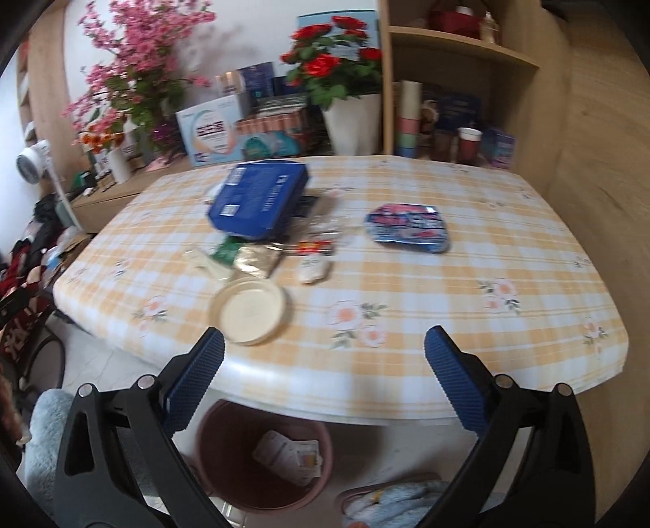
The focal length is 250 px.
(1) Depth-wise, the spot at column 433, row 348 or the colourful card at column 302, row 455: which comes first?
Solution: The spot at column 433, row 348
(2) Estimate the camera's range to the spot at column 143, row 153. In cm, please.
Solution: ~101.4 centimeters
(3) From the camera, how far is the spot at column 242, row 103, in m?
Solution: ~0.659 meters
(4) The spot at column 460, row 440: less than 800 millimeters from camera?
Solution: Yes
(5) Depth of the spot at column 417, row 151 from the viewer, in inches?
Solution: ~25.2 inches
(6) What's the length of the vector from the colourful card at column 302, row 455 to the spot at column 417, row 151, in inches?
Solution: ~34.8 inches
